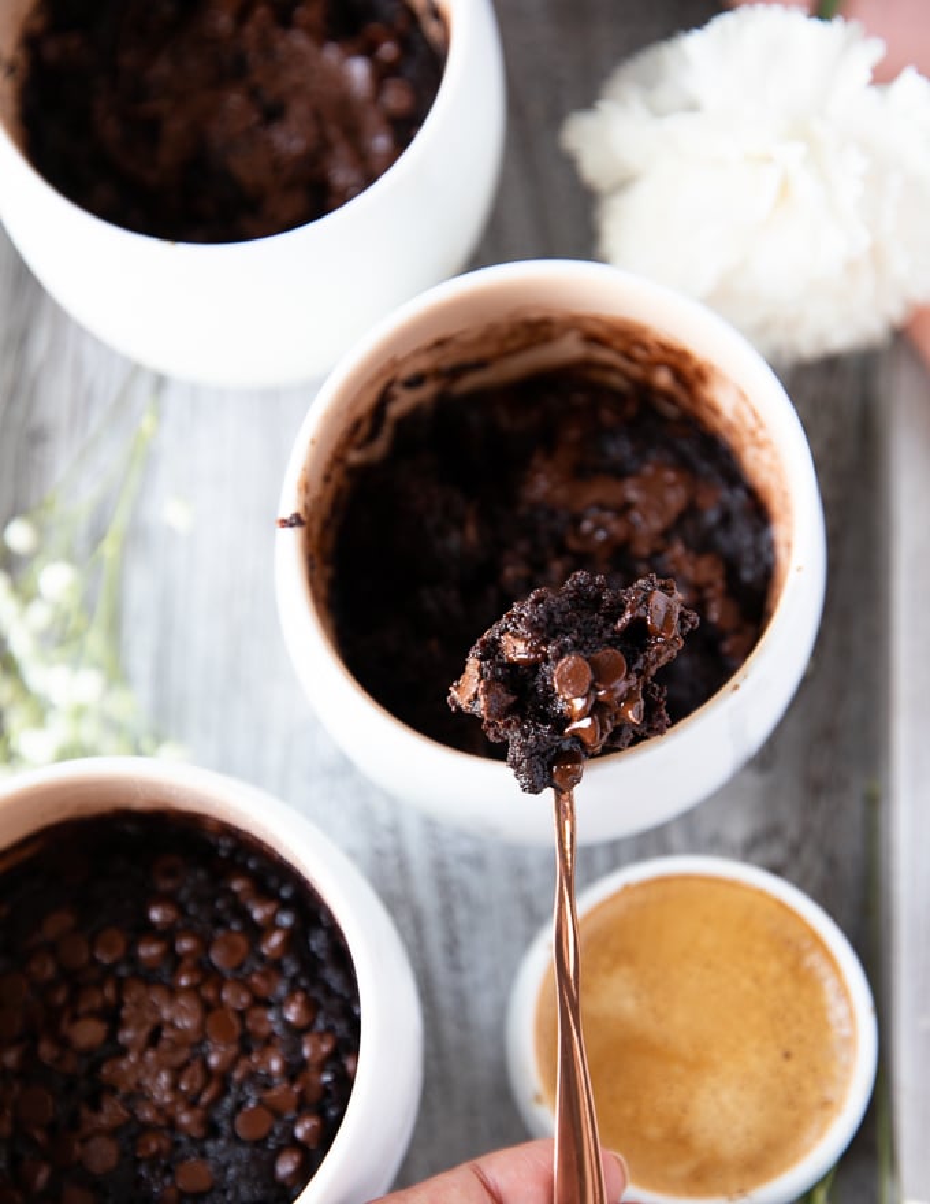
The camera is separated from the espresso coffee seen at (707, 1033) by sixteen inches.
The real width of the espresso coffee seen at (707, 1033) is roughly two inches.
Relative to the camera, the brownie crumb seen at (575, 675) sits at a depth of thirteen inches.
